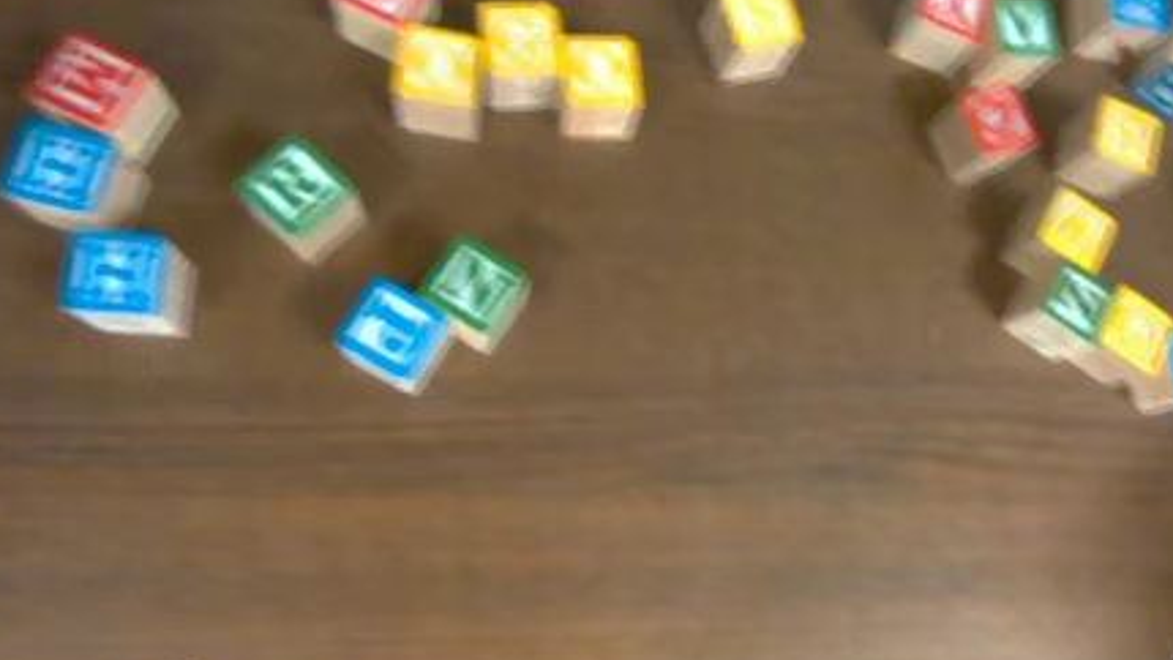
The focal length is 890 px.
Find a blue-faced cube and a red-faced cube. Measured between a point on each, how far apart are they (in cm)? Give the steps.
Blue-faced cube: pixel (396, 334), depth ~ 32.8 cm
Red-faced cube: pixel (99, 91), depth ~ 32.0 cm
Gap across the image ~ 13.9 cm
Depth gap = 32.8 - 32.0 = 0.8 cm
Distance = sqrt(gap across the image**2 + depth gap**2) = sqrt(13.9**2 + 0.8**2) = 13.9 cm
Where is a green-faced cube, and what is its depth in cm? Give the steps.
Location: (476, 285)
Opposite edges: (439, 265), (511, 319)
Size in pixels = sqrt((511 - 439)**2 + (319 - 265)**2) = 90 px
Real size ~ 3.4 cm
Depth = focal length * real size / size in pixels = 890 * 3.4 / 90 = 33.6 cm
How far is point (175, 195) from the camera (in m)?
0.349
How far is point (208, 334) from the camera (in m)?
0.343
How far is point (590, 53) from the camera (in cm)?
36.4
